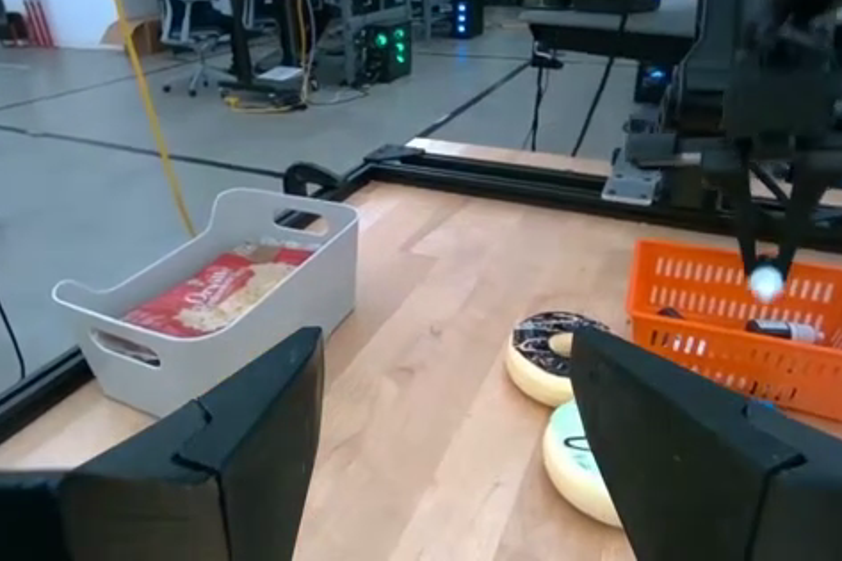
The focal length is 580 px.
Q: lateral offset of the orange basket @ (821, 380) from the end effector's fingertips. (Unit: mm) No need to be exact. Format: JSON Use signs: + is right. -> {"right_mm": 242}
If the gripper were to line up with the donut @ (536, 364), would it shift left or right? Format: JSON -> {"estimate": "right"}
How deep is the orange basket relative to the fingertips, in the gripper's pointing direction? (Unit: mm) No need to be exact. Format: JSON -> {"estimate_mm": 193}
